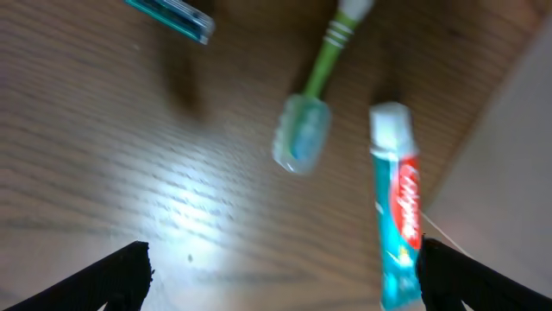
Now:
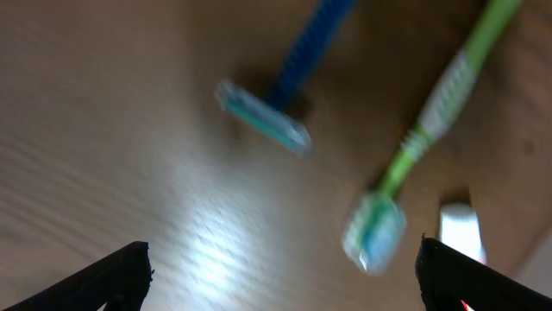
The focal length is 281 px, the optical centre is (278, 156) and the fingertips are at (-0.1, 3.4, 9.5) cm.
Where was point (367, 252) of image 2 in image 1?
[295, 155]
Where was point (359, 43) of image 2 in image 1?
out of view
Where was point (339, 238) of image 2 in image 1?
[269, 149]
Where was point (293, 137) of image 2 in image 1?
[194, 25]
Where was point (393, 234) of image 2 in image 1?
[320, 129]
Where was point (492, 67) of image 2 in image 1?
out of view
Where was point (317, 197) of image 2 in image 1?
[240, 104]
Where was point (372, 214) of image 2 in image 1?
[298, 115]
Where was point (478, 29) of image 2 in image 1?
out of view
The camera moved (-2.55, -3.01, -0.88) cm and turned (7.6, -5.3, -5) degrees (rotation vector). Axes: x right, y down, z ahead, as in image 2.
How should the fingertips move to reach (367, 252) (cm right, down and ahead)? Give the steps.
Match in image 1: (295, 155)
Lens distortion: small
Corrected for the turn = (295, 155) rotated by (-7.6, 5.3, 5) degrees = (320, 195)
Disparity in y = 195 − 252 = -57 px
Pixels from centre = 195 − 156 = 39 px
Depth = (focal length × move down − pixels from centre × move ahead) / disparity = (281 × (-3.01) − 39 × (-0.88)) / (-57) = (-845.81 − (-34.32)) / (-57) = -811.49 / (-57) = 14.2 cm
Right of the camera = (x − centre x) × depth / focal length = (367 − 278) × 14.2 / 281 = 4.5 cm
Down from the camera = (y − centre y) × depth / focal length = (252 − 156) × 14.2 / 281 = 4.9 cm
From the fingertips = (right, down, depth) − fingertips = (4.5, 4.9, 14.2) − (-0.1, 3.4, 9.5) = (4.6, 1.5, 4.7) cm
Between the fingers? no
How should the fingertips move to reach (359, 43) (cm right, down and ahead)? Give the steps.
Match in image 1: out of view, so can't triangulate
Depth ≈ 13.4 cm
Right of the camera = (x − centre x) × depth / focal length = (359 − 278) × 13.4 / 281 = 3.9 cm
Down from the camera = (y − centre y) × depth / focal length = (43 − 156) × 13.4 / 281 = -5.4 cm
From the fingertips = (right, down, depth) − fingertips = (3.9, -5.4, 13.4) − (-0.1, 3.4, 9.5) = (4.0, -8.8, 3.9) cm
Between the fingers? no
